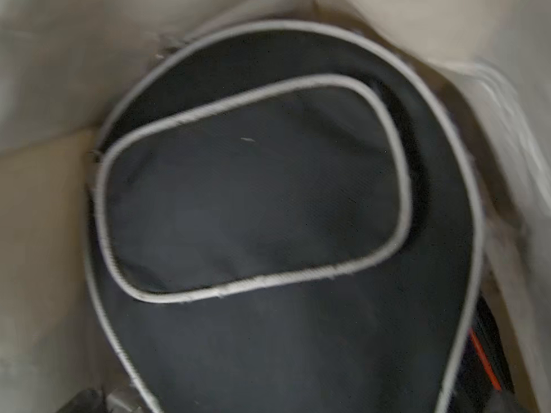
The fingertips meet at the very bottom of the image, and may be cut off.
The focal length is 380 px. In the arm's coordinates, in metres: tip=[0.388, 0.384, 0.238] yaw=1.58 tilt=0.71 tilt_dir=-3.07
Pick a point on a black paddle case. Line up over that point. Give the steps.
Black paddle case: pixel (275, 259)
Where the gripper would land: (301, 354)
Error right in the picture ≈ -0.012 m
Error up in the picture ≈ 0.039 m
Picture right, in the arm's axes = (cos(yaw), sin(yaw)) = (cos(1.58), sin(1.58)) = (-0.009, 1.000)
Picture up, in the arm's axes = (-sin(yaw), cos(yaw)) = (-1.000, -0.009)
Move = error right · picture right + error up · picture up = -0.012 · (-0.009, 1.000) + 0.039 · (-1.000, -0.009) = (-0.039, -0.012) m
New position = tip + move = (0.388, 0.384) + (-0.039, -0.012) = (0.349, 0.372) m
Length of the move = √((-0.039)² + (-0.012)²) = 0.041 m
Lined up before the move (within 0.02 m)? 0.041 ≥ 0.02, so no
